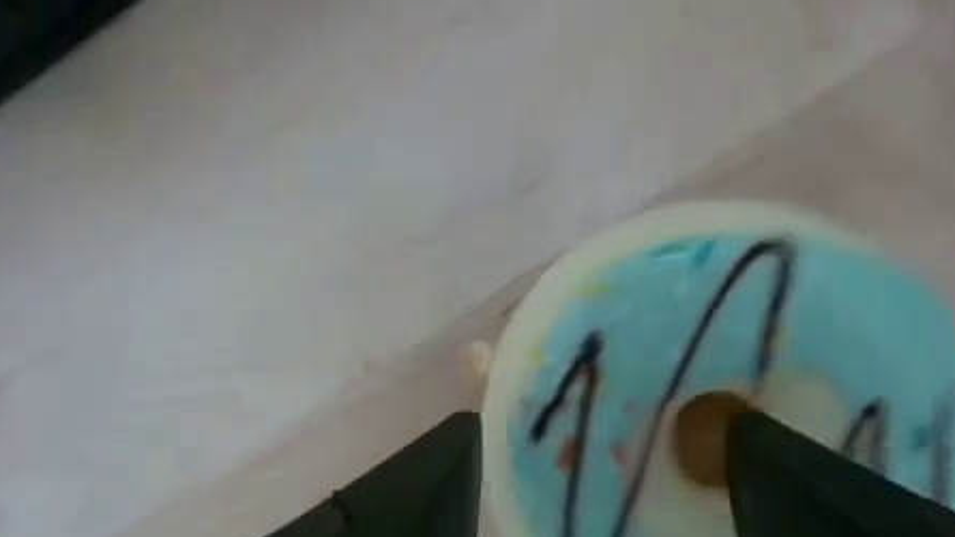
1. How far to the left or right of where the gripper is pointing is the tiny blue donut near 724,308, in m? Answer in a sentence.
The left-right offset of the tiny blue donut near 724,308 with respect to the end effector is 0.017 meters right.
